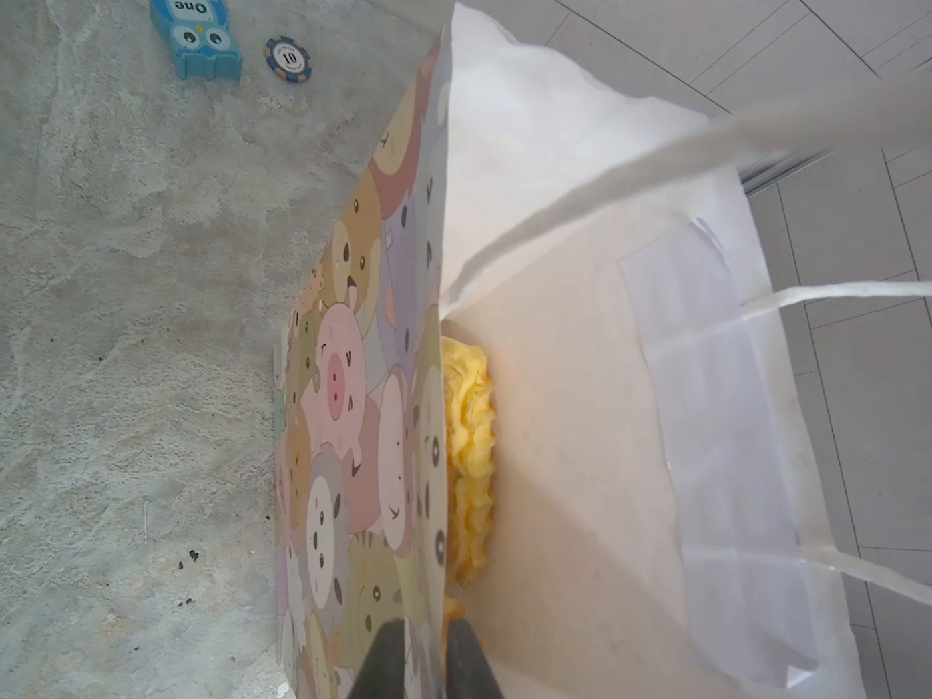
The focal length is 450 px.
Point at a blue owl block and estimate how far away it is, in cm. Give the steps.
Pixel: (191, 17)
Edge pixels: (162, 35), (227, 16)
Size in pixels = sqrt((227 - 162)^2 + (35 - 16)^2) = 68 px
Real size ≈ 5.4 cm
Distance = focal length * real size / size in pixels = 450 * 5.4 / 68 = 35.7 cm
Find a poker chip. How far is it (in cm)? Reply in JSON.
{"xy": [284, 53], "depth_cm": 38.3}
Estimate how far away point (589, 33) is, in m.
0.547
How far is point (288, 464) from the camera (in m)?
0.250
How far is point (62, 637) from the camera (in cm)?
24.7
